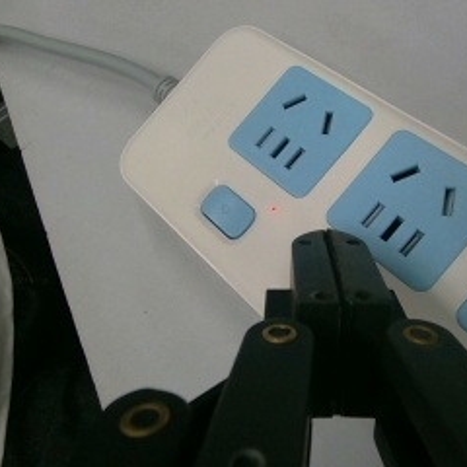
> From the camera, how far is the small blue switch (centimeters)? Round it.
13
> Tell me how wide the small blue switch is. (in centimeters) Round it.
1
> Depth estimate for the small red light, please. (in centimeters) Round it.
12
